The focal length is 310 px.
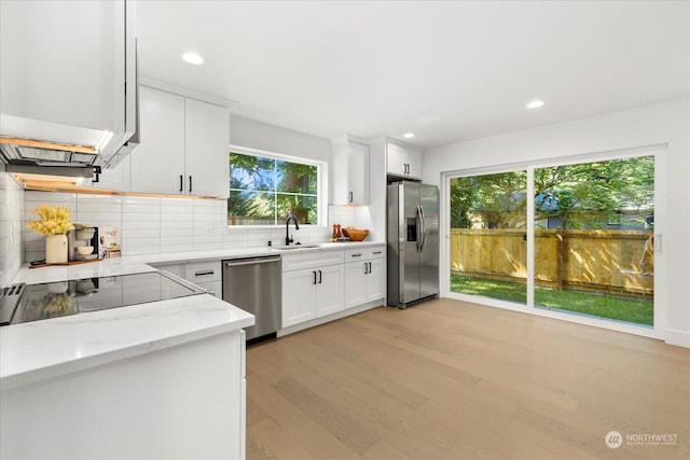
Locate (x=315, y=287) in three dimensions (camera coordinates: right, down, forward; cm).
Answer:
(-33, 64, 345)

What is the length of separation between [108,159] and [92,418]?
996 millimetres

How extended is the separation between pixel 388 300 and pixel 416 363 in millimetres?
1811

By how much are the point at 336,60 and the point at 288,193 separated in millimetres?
2016

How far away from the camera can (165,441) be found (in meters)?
0.83

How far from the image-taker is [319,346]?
2.93 metres

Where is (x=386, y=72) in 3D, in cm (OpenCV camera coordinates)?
(33, -125, 245)

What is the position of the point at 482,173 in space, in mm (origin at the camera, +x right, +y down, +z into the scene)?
(1988, -811, 4465)

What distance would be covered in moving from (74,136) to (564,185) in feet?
14.8

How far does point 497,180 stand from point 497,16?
2871 millimetres

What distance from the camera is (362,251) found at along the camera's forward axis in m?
4.03

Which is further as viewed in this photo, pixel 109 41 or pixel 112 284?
pixel 112 284

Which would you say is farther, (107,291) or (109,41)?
(107,291)

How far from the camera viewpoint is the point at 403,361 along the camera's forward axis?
261 centimetres

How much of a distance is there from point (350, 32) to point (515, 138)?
117 inches

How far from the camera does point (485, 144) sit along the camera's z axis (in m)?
4.26

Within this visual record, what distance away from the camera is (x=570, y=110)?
323cm

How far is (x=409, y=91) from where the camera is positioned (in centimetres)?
279

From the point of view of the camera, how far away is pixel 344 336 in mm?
3182

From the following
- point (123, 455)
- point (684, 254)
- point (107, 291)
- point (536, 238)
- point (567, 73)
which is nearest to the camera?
point (123, 455)

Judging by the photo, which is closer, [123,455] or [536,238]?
[123,455]

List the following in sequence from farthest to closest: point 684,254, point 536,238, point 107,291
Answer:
point 536,238 > point 684,254 > point 107,291

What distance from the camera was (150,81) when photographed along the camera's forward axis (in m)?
2.53
